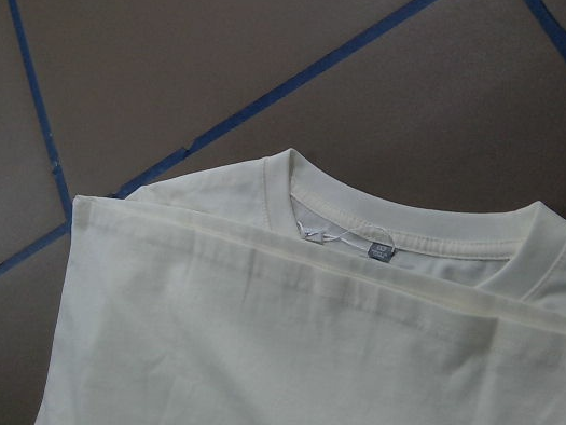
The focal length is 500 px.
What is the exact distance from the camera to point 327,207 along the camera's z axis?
0.34 metres

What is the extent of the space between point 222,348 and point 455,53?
0.26m

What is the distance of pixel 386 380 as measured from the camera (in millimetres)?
307

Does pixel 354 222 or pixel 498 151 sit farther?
pixel 354 222

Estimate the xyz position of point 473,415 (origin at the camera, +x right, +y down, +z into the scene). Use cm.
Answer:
(10.9, 11.7, 28.4)

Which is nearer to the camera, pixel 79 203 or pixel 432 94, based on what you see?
pixel 432 94

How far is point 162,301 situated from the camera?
0.39 m

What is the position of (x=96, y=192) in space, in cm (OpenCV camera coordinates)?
(-15.9, -1.7, 43.3)

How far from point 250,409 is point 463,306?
0.16 meters

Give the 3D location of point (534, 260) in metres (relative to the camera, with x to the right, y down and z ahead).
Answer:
(0.145, 0.028, 0.282)

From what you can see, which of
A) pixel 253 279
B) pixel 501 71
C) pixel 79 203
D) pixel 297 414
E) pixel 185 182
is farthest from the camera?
pixel 79 203

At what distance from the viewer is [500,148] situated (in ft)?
0.98

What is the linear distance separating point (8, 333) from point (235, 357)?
0.23 metres

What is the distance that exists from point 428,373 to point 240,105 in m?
0.23

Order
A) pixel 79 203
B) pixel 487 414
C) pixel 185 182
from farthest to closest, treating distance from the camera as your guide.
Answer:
1. pixel 79 203
2. pixel 185 182
3. pixel 487 414

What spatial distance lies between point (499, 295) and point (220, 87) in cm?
25.3

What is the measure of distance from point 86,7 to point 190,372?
0.35 m

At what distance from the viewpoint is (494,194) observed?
11.67 inches

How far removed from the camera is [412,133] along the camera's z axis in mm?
323

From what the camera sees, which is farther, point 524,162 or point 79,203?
point 79,203

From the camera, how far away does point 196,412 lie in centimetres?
35.9

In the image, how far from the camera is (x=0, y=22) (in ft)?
1.72

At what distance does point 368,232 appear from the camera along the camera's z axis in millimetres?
326
